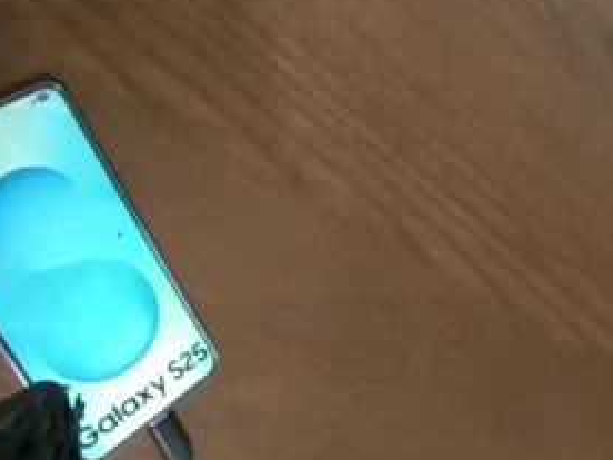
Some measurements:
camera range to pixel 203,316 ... 34.9 cm
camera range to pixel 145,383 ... 32.0 cm
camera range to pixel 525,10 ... 49.6 cm
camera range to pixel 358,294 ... 40.1 cm
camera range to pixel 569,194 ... 51.6 cm
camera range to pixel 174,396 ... 32.8 cm
